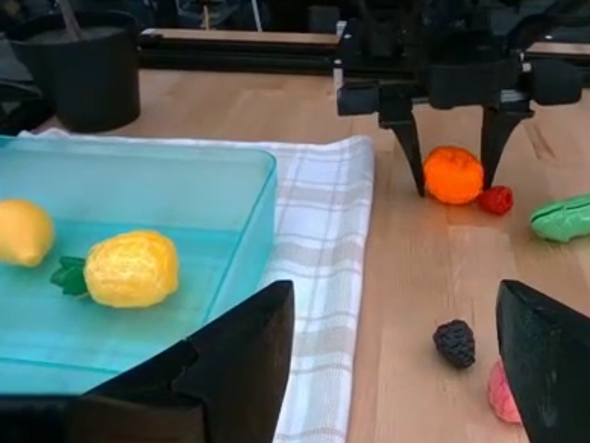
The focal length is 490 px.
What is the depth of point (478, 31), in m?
0.347
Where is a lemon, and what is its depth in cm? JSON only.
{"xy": [15, 231], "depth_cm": 31.7}
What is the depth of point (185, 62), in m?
0.656
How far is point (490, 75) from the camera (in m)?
0.322
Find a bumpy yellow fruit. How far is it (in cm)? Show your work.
Position in the image: (132, 267)
Endpoints: (131, 231), (131, 308)
Size in pixels = 308 − 231 = 77 px
Actual size ≈ 4.6 cm
Depth = focal length × actual size ÷ size in pixels = 490 × 4.6 ÷ 77 = 29.3 cm
